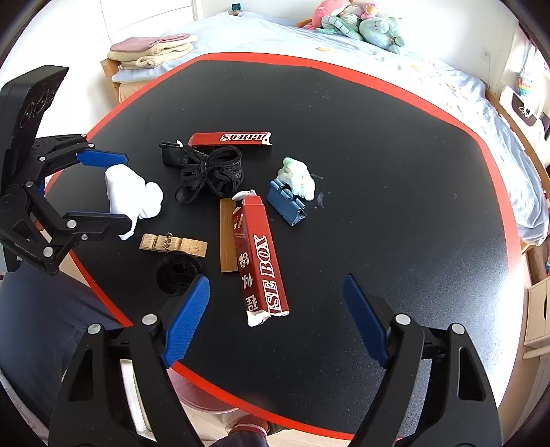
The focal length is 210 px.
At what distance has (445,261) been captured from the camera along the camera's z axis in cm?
13.7

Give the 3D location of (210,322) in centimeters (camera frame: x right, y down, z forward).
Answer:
(-4.1, 6.4, 12.2)

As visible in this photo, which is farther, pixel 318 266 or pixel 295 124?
pixel 295 124

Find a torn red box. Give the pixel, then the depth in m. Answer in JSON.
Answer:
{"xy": [260, 254], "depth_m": 0.129}

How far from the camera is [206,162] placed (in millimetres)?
148

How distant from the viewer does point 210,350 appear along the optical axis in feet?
0.369

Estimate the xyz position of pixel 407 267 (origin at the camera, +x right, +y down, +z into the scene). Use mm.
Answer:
(102, 34, 137)

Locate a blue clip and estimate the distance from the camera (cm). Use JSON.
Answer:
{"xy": [287, 203], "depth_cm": 15.0}

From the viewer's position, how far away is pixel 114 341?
0.056 meters

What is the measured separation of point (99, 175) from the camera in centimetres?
19.3

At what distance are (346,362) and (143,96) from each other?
48.3 centimetres

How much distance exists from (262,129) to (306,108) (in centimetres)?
7.2

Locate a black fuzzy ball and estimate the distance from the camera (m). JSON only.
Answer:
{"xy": [179, 272], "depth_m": 0.123}

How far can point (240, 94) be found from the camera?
0.850 ft

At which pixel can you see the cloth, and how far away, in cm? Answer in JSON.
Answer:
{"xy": [132, 194], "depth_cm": 13.4}

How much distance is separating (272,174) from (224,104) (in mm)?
147

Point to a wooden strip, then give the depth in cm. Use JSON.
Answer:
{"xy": [227, 237], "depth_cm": 14.8}

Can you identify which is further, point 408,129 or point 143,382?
point 408,129

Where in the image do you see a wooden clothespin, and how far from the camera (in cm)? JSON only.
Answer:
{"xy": [174, 244], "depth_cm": 14.1}

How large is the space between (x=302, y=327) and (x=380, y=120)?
260 mm

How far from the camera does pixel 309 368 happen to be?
10.7 centimetres

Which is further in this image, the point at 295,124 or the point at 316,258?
the point at 295,124

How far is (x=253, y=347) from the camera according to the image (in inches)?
4.50
